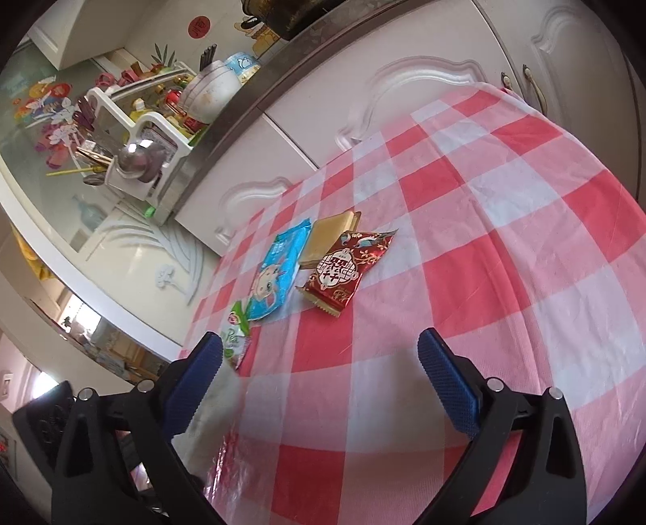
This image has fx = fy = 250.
(1) How far is the dish rack at (138, 131) located from the red wrapper at (343, 271)?
Solution: 22.1 inches
(2) What's the distance to the dish rack at (138, 131) from the camera position?
Solution: 15.2 inches
(3) From this vantage point, how far off is the red wrapper at (343, 271)?
Solution: 7.0 inches
(4) how far is it the surface at (270, 335) to the surface at (458, 447)
Solution: 7.3 inches
